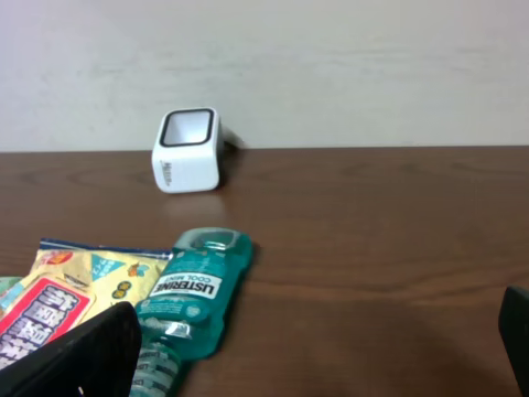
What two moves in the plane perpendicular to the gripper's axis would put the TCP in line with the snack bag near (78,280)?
Left: 19.9cm; down: 12.0cm
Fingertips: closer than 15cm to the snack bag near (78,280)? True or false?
False
